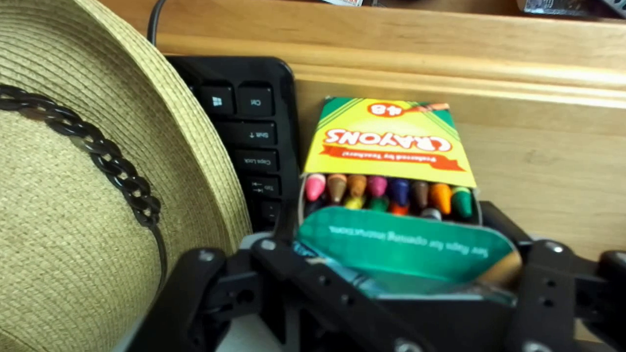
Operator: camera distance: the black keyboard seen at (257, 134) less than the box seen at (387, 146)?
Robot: no
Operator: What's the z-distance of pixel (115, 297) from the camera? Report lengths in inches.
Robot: ~8.3 inches
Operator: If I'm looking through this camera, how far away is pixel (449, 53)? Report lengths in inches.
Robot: ~9.4 inches
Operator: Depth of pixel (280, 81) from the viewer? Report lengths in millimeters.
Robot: ~206 millimeters
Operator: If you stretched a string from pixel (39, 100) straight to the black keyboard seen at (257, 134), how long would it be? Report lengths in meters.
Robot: ~0.118 meters
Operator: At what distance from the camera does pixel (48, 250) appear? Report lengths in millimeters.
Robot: ~173 millimeters
